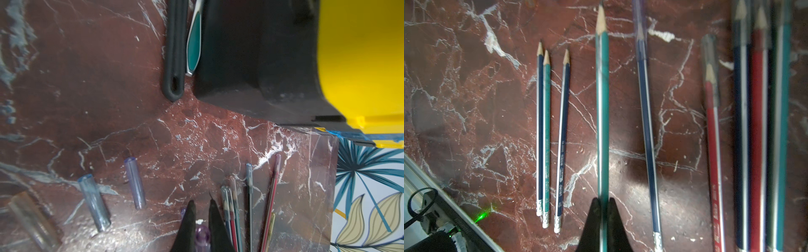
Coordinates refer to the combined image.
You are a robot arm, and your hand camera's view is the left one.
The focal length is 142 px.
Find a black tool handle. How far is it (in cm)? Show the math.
Location: (174, 54)
Edge pixels: (165, 49), (185, 51)
Size in pixels = sqrt((185 - 165)**2 + (51 - 49)**2) = 20 px
True size ~ 2.2 cm
Depth = focal length * true size / size in pixels = 142 * 2.2 / 20 = 15.6 cm
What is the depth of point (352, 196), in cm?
57.6
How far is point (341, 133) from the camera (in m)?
0.16
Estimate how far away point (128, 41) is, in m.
0.14
